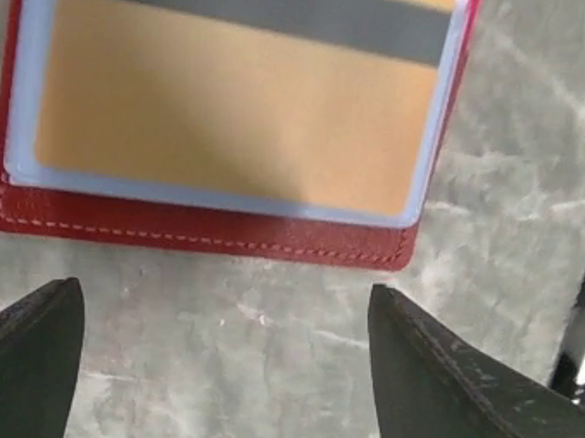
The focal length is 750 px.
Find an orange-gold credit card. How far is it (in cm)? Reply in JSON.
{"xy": [244, 66], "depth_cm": 15.8}
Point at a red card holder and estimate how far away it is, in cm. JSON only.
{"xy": [30, 209], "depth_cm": 16.1}
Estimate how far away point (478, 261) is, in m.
0.204
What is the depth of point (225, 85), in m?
0.158
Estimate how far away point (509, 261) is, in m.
0.207
